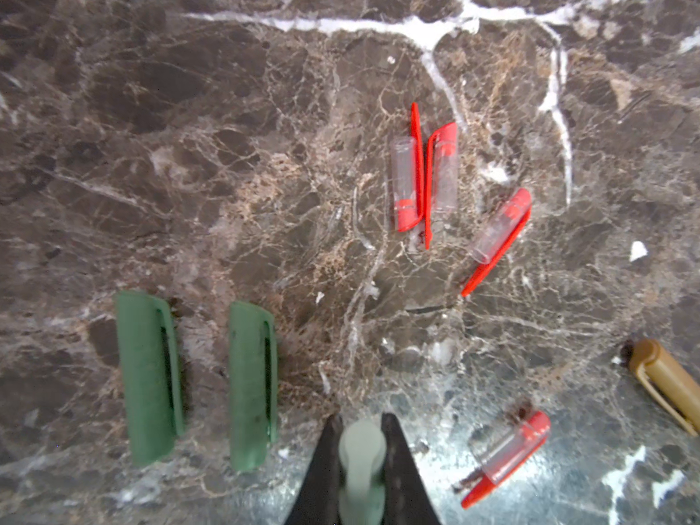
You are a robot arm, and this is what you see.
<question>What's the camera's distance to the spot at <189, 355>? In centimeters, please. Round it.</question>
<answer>Somewhere near 12 centimeters.</answer>
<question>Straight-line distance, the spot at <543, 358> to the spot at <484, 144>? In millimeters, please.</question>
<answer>98 millimeters</answer>
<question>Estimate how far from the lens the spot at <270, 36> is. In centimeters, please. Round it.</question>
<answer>The spot at <270, 36> sits about 13 centimeters away.</answer>
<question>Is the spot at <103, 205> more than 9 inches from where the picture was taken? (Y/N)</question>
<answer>N</answer>
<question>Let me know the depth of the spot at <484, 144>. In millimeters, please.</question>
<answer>It's roughly 134 millimeters from the lens.</answer>
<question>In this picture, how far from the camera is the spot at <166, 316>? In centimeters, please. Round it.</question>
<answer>I'd say 11 centimeters.</answer>
